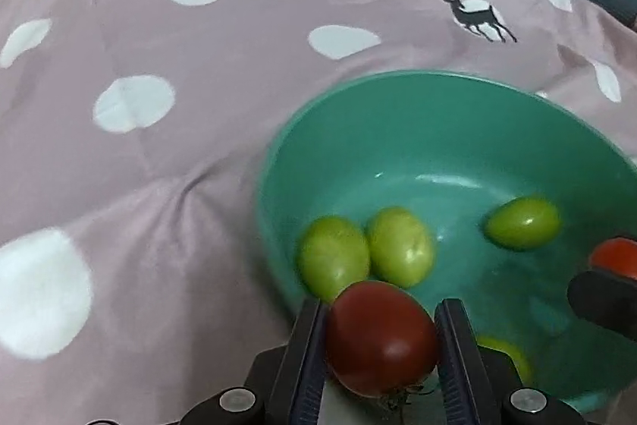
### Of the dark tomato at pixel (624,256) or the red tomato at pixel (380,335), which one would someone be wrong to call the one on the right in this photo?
The red tomato

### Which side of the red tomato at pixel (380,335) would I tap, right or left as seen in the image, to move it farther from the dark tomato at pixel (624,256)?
Right

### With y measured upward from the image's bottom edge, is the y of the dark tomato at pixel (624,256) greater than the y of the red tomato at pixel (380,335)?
Yes

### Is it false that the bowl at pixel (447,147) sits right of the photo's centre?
No

